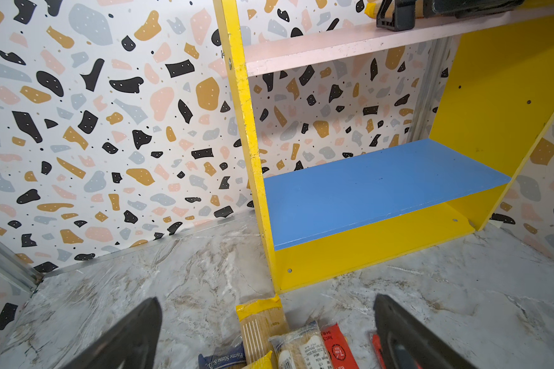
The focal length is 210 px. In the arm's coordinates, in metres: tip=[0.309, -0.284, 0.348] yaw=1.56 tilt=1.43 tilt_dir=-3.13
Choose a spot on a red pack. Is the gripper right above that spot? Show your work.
Red pack: at (332, 335)
Where the gripper would land: below the picture
Gap right in the picture ≈ 0.076 m
Gap up in the picture ≈ 0.108 m
Picture right, in the arm's axes = (cos(yaw), sin(yaw)) = (cos(1.56), sin(1.56)) = (0.011, 1.000)
Picture up, in the arm's axes = (-sin(yaw), cos(yaw)) = (-1.000, 0.011)
Move = gap right × picture right + gap up × picture up = 0.076 × (0.011, 1.000) + 0.108 × (-1.000, 0.011) = (-0.107, 0.077) m
Goal = tip + move = (0.309, -0.284) + (-0.107, 0.077) = (0.202, -0.207) m
Distance to move = √((-0.107)² + 0.077²) = 0.132 m
Lined up (within 0.02 m)? 0.132 ≥ 0.02, so no
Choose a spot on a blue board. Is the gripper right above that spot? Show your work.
Blue board: at (332, 198)
Where the gripper would land: below the picture
Gap right in the picture ≈ 0.118 m
Gap up in the picture ≈ 0.301 m
Picture right, in the arm's axes = (cos(yaw), sin(yaw)) = (cos(1.56), sin(1.56)) = (0.011, 1.000)
Picture up, in the arm's axes = (-sin(yaw), cos(yaw)) = (-1.000, 0.011)
Move = gap right × picture right + gap up × picture up = 0.118 × (0.011, 1.000) + 0.301 × (-1.000, 0.011) = (-0.300, 0.121) m
Goal = tip + move = (0.309, -0.284) + (-0.300, 0.121) = (0.009, -0.163) m
Distance to move = √((-0.300)² + 0.121²) = 0.323 m
Lined up (within 0.02 m)? 0.323 ≥ 0.02, so no
